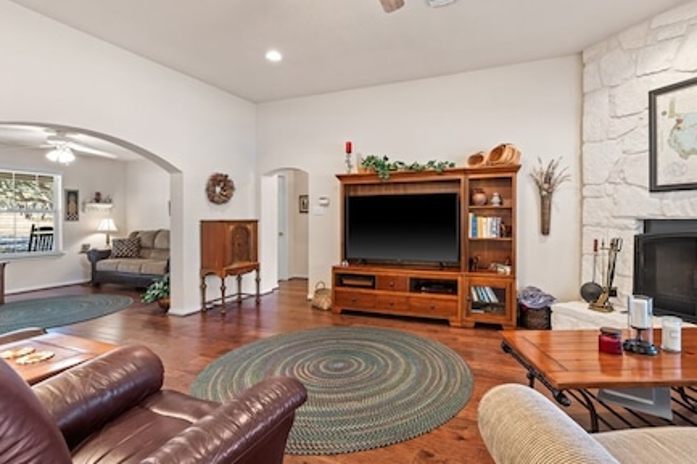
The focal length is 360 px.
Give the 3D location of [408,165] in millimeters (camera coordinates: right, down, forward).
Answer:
(761, -829, 4254)

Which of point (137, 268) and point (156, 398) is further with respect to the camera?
point (137, 268)

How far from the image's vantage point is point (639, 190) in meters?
2.86

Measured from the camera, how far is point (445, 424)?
80.6 inches

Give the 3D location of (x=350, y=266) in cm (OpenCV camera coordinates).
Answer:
(6, 39, 431)

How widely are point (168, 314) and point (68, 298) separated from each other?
7.04 feet

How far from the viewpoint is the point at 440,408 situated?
7.23 ft

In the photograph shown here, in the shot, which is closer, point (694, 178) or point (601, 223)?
point (694, 178)

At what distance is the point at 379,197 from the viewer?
418 centimetres

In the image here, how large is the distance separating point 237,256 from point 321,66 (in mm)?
2557

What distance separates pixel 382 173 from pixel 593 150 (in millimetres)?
2141

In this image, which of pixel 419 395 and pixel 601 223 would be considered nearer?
pixel 419 395

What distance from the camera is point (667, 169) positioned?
2.62m

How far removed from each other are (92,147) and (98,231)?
169cm

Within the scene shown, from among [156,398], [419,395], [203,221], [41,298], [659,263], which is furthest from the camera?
[41,298]

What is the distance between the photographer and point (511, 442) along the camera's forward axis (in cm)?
91

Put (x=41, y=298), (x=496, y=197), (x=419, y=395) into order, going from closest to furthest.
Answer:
(x=419, y=395)
(x=496, y=197)
(x=41, y=298)

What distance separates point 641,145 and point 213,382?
388cm

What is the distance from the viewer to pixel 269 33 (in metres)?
3.11

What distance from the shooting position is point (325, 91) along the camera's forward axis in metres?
4.65

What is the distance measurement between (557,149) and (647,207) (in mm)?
1094

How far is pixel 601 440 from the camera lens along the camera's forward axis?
3.85ft

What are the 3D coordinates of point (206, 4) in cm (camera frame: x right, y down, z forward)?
(-105, -174, 270)
